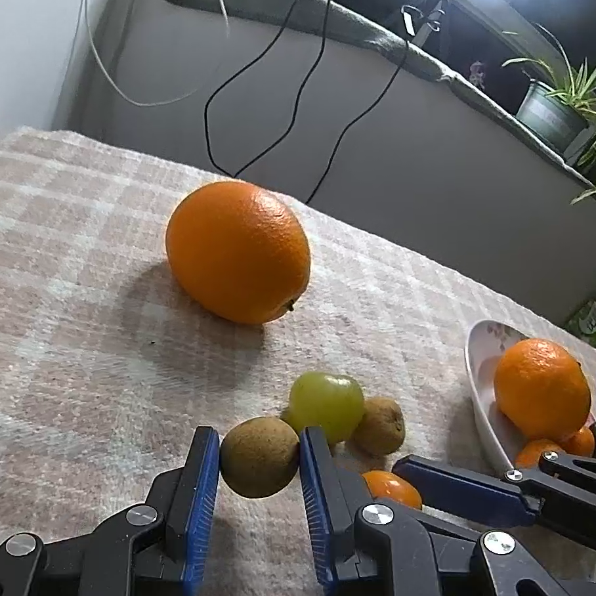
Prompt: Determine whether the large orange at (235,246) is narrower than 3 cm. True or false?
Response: False

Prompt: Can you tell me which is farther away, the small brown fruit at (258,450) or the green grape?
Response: The green grape

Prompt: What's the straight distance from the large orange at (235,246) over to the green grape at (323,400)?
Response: ~7.5 cm

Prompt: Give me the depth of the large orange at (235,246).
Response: ~17.1 cm

